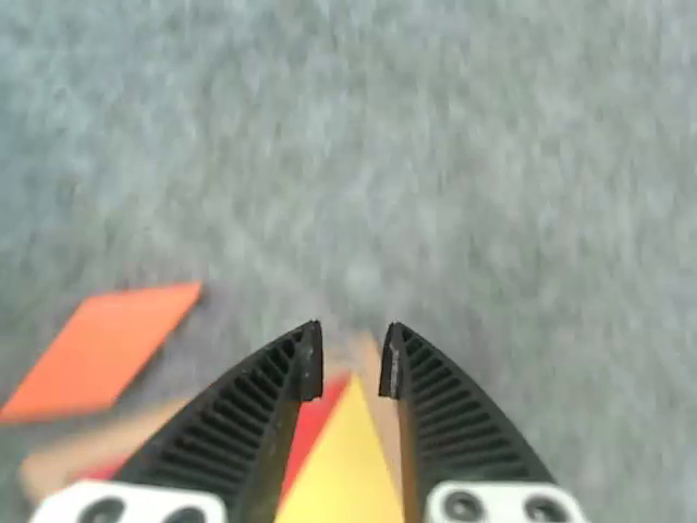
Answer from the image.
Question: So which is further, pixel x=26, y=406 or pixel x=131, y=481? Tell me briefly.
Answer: Of the two, pixel x=26, y=406 and pixel x=131, y=481, the farther is pixel x=26, y=406.

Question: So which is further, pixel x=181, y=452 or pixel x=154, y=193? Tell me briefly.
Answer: Of the two, pixel x=181, y=452 and pixel x=154, y=193, the farther is pixel x=154, y=193.

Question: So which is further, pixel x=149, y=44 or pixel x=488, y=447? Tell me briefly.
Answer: Of the two, pixel x=149, y=44 and pixel x=488, y=447, the farther is pixel x=149, y=44.

